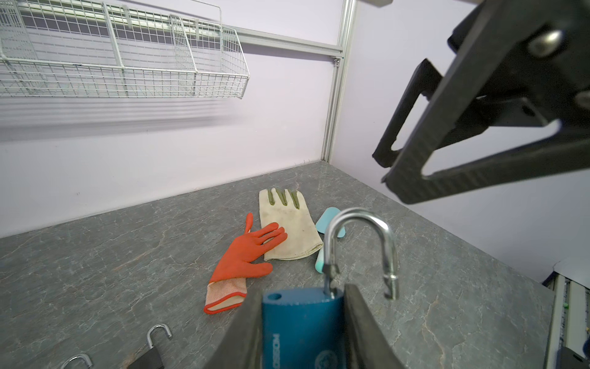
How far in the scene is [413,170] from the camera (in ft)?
0.289

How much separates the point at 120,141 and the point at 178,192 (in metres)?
0.179

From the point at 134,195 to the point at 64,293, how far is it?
0.835 ft

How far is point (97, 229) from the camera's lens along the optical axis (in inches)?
17.55

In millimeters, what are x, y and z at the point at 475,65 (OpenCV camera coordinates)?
(58, -35, 68)

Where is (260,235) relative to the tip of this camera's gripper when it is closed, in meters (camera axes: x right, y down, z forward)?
(-0.080, 0.055, 0.346)

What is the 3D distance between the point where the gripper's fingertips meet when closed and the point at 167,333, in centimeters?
31.1

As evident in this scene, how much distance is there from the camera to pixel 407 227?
0.555m

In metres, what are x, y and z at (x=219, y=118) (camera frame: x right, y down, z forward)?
(-0.234, -0.176, 0.613)

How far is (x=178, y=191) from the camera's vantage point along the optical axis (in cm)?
60.2

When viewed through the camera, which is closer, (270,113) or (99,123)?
(99,123)

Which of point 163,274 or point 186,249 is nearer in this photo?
point 163,274

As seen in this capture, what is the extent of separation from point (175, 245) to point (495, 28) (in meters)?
0.512

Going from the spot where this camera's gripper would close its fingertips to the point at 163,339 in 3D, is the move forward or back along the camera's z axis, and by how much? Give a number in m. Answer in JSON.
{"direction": "forward", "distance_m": 0.195}

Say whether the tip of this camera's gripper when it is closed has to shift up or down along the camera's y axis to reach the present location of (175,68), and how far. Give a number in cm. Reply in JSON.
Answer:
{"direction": "up", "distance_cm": 30.4}

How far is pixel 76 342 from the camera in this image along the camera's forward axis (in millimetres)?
278

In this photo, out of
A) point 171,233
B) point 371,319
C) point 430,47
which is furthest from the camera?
point 430,47

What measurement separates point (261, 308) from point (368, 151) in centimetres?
75.4

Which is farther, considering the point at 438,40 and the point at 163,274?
the point at 438,40

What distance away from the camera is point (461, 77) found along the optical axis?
0.071 m

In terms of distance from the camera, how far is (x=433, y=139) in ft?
0.270

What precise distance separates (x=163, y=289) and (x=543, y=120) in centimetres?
47.1

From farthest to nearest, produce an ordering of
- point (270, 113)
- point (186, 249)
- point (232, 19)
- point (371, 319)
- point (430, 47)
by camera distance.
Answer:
point (270, 113)
point (430, 47)
point (232, 19)
point (186, 249)
point (371, 319)

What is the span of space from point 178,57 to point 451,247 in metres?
0.784

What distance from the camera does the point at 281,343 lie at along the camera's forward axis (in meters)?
0.086

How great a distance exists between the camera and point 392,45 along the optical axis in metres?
0.637

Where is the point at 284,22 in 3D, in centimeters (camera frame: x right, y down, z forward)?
(-4.2, -43.3, 60.2)
